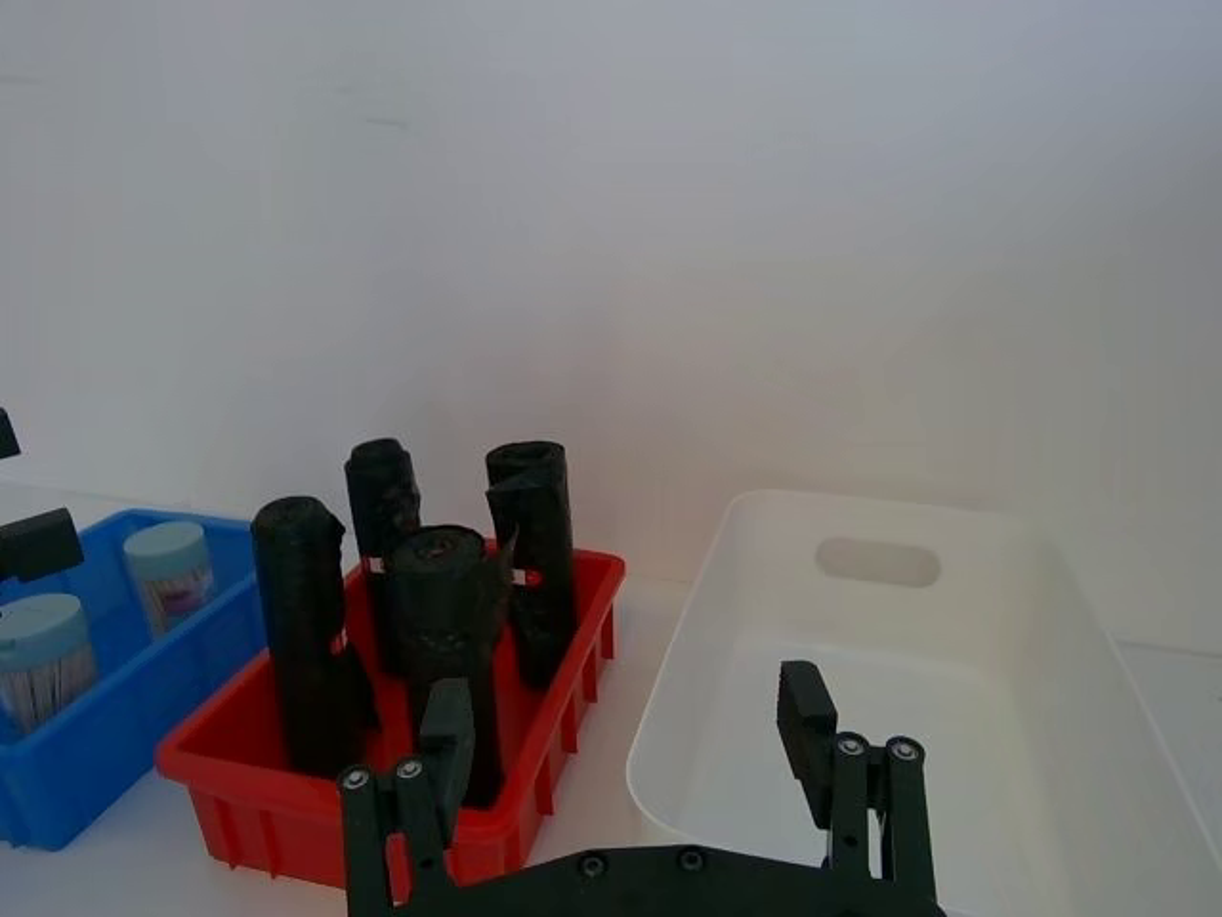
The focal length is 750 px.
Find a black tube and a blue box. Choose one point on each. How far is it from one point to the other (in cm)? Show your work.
Black tube: pixel (325, 692), depth ≈ 39.3 cm
Blue box: pixel (73, 765), depth ≈ 37.5 cm
Gap in the image plane ≈ 12.5 cm
Depth gap = 39.3 − 37.5 = 1.8 cm
Distance = √(gap in the image plane² + depth gap²) = √(12.5² + 1.8²) = 12.6 cm
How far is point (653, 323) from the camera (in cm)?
54.8
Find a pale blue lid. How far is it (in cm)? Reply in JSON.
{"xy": [44, 629], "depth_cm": 42.5}
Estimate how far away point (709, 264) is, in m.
0.52
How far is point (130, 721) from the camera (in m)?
0.41
